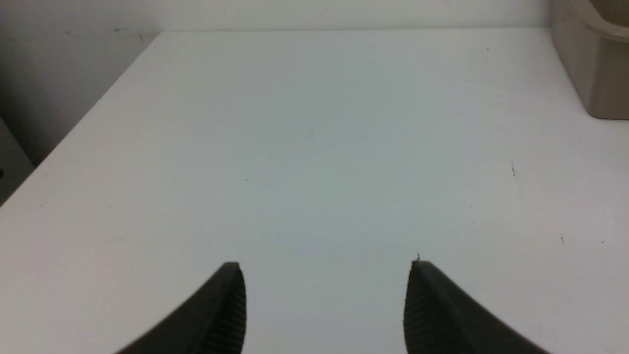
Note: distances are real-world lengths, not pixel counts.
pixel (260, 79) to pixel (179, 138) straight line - 0.116 meters
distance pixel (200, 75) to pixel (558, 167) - 0.346 meters
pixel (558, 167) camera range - 0.341 meters
